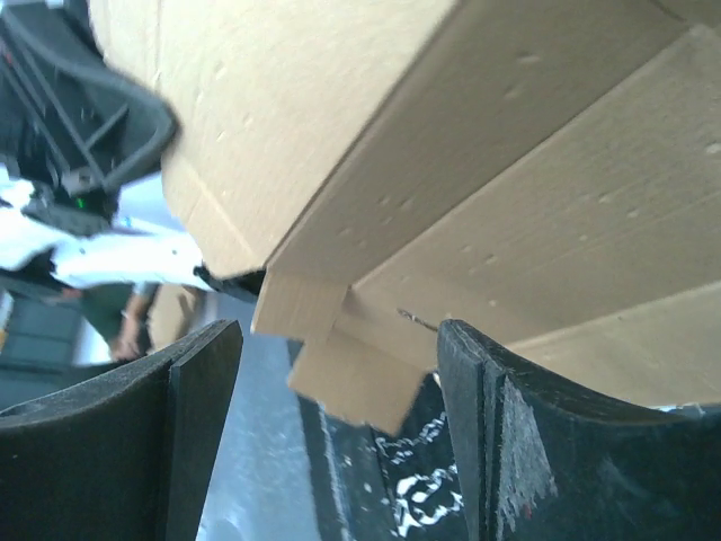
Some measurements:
farther from camera: the spot at pixel <256, 241> than the spot at pixel <144, 405>?
(a) No (b) Yes
b
Which is the more faraway one, the spot at pixel <355, 98> or the spot at pixel <153, 153>?
(a) the spot at pixel <355, 98> (b) the spot at pixel <153, 153>
b
Which is nearest the camera out of the spot at pixel <407, 504> and the spot at pixel <473, 364>?
(a) the spot at pixel <473, 364> (b) the spot at pixel <407, 504>
a
How far is the spot at pixel <482, 449> from where the picture was taken?
(a) 20.7 centimeters (b) 4.3 centimeters (c) 2.0 centimeters (d) 9.5 centimeters
d
